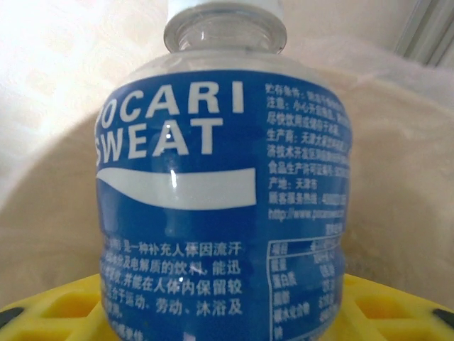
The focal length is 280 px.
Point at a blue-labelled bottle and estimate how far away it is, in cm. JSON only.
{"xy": [219, 192], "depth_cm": 5.2}
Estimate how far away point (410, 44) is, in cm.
29.6
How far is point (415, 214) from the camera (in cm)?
17.5
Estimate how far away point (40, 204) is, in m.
0.152
